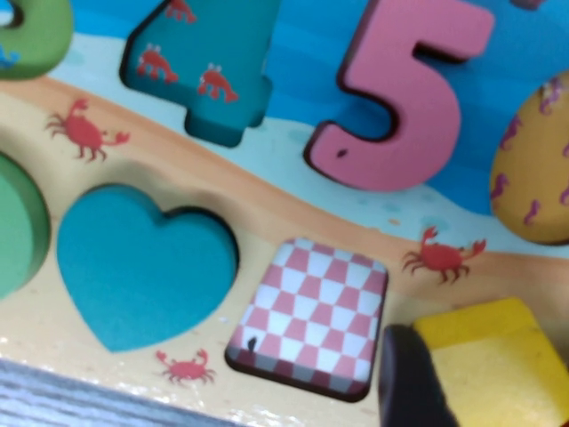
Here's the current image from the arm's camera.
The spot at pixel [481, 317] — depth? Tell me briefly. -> Its depth is about 4.4 in.
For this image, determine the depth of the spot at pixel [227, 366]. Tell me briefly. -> That's 4.7 in.
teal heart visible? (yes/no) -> yes
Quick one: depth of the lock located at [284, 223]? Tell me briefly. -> I can't tell, because I don't see any lock.
